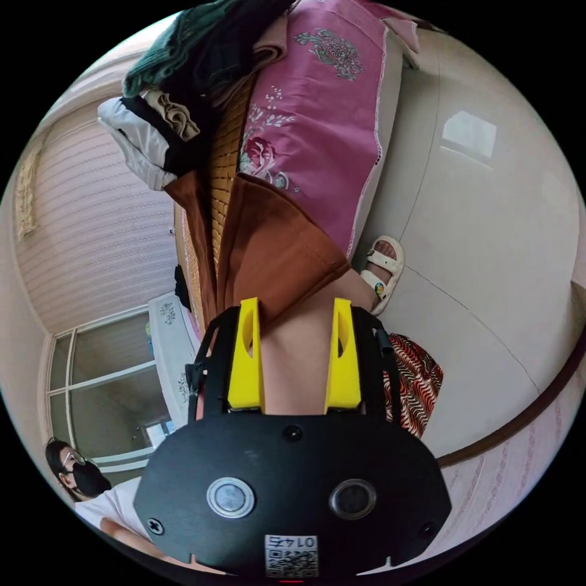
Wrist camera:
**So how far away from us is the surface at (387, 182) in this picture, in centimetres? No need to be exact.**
The surface at (387, 182) is at a depth of 46 centimetres.

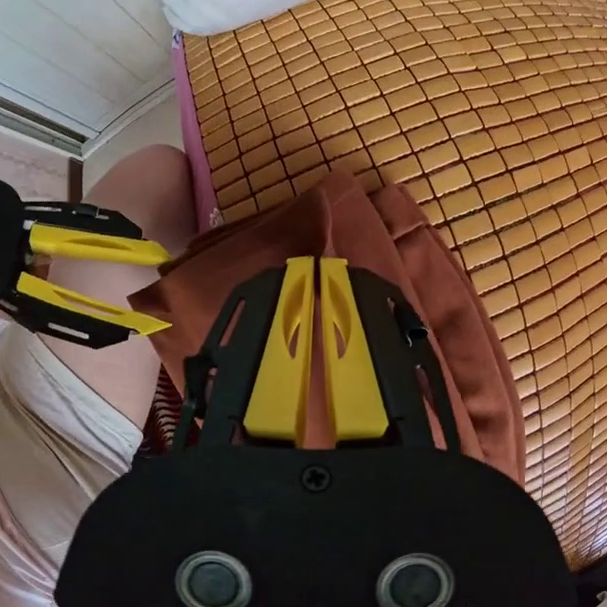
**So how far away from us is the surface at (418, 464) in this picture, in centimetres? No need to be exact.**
The surface at (418, 464) is at a depth of 5 centimetres.

